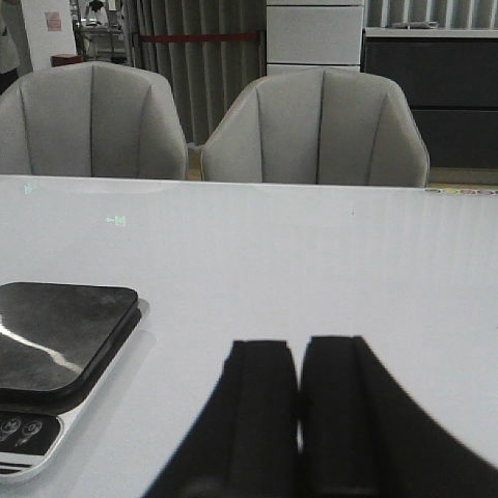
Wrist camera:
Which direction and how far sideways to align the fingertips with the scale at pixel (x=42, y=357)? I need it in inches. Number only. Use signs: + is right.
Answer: -7.2
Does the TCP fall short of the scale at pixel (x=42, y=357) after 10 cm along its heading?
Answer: yep
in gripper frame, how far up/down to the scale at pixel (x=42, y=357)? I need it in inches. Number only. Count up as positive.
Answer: -5.6
